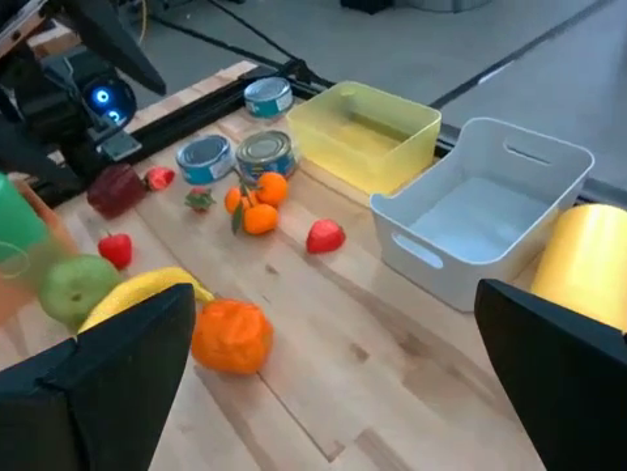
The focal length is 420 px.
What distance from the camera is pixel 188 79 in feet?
9.968

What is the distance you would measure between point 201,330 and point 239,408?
78mm

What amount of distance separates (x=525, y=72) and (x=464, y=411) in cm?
260.4

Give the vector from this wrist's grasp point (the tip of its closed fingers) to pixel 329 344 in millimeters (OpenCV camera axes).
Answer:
(7, 86, 296)

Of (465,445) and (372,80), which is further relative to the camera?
(372,80)

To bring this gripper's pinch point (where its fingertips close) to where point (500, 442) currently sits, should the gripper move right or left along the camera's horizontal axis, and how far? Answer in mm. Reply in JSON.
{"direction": "right", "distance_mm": 132}

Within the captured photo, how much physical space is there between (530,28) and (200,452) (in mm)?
3308

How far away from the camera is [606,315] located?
12.15 inches

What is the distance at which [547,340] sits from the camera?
8.1 cm

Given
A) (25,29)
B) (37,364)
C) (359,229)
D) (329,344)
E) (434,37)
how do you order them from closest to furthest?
(37,364)
(25,29)
(329,344)
(359,229)
(434,37)

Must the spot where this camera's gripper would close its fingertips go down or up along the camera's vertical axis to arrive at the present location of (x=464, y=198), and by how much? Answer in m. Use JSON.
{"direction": "up", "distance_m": 0.062}

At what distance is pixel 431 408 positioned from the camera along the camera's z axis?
34.7 centimetres

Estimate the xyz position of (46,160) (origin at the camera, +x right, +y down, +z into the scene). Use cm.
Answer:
(-13.4, -3.8, 21.0)

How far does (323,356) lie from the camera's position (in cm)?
39.8

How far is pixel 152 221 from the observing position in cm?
58.6

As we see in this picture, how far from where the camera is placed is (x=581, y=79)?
7.558 feet

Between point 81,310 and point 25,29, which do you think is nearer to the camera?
point 25,29

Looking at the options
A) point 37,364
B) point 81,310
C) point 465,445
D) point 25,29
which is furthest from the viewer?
point 81,310

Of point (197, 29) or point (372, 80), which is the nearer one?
point (372, 80)

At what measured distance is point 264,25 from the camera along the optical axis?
376.5cm

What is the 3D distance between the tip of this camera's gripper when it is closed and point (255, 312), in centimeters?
27.6

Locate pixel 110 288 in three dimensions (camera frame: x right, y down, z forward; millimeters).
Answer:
(-220, 57, 456)

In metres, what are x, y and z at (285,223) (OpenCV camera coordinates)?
(-0.036, -0.016, 0.539)

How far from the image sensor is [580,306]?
1.026ft

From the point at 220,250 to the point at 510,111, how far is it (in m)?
2.120

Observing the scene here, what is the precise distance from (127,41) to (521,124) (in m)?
2.224

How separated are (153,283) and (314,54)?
9.862ft
